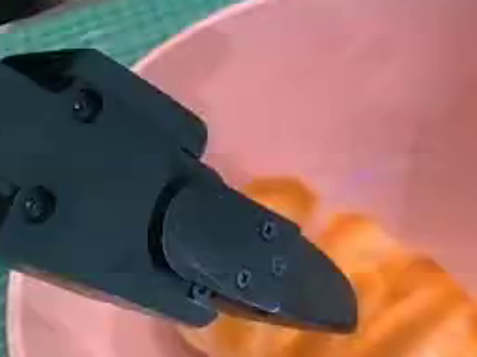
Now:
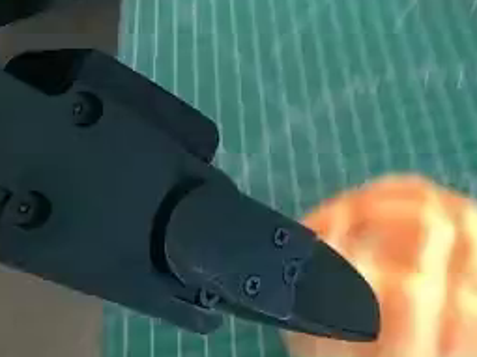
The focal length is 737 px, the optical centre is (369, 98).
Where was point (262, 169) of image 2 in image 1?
out of view
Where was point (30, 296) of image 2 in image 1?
out of view
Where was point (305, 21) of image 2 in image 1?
out of view
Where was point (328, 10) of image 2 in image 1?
out of view
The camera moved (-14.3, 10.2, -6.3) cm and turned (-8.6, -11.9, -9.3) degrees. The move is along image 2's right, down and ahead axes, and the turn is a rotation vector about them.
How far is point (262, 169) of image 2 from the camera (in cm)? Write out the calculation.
Same point in image 1: out of view, so can't triangulate
Depth by eye ≈ 30.3 cm
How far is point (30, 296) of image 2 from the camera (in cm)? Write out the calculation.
Same point in image 1: out of view, so can't triangulate
Depth by eye ≈ 108.1 cm
